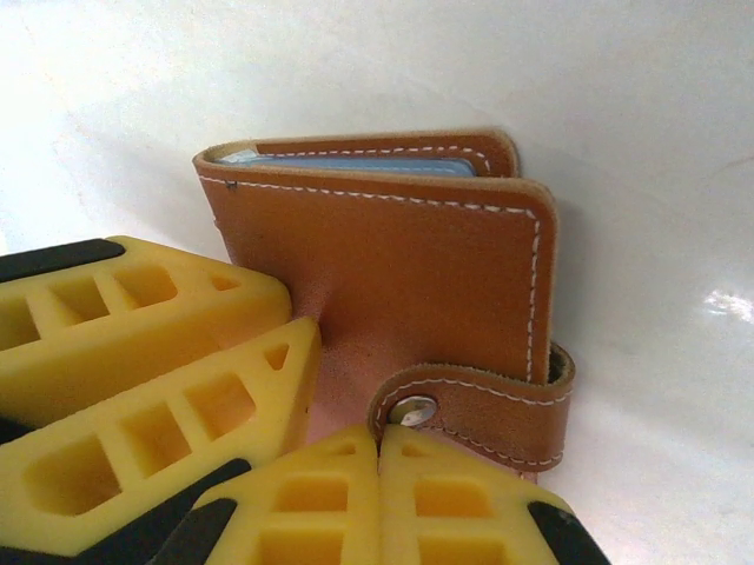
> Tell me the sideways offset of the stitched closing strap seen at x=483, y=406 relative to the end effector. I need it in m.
right by 0.018 m
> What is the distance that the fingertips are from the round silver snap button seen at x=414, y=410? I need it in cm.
1.3 cm
